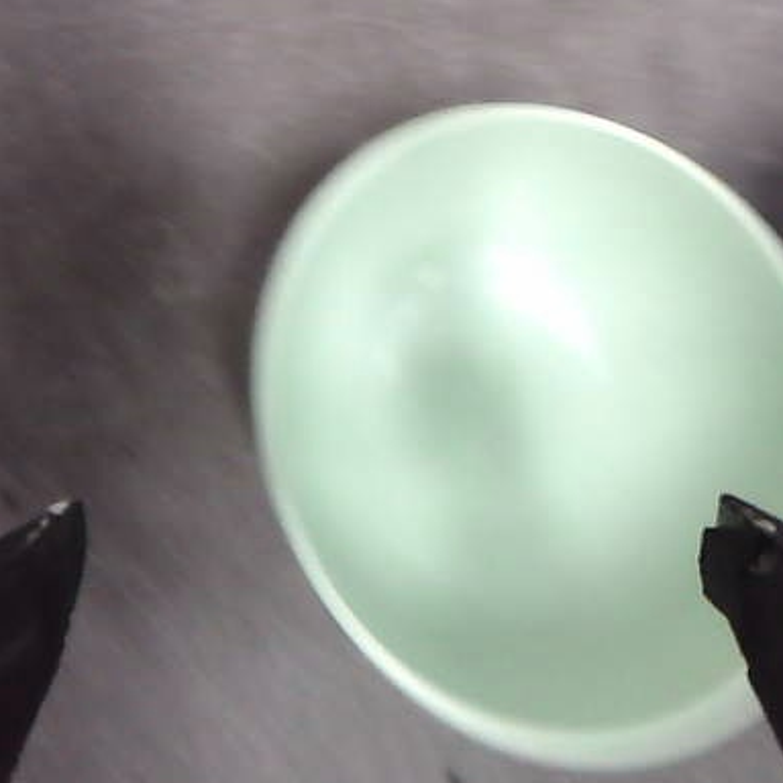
Prompt: Is the gripper more to the left than the pale green bowl seen at 537,341 is? Write 1 for yes and 0 for no.
Response: 1

Prompt: How far forward along the gripper's pointing direction does the pale green bowl seen at 537,341 sit relative to the gripper's fingertips, in inches?
Response: 5.0 inches

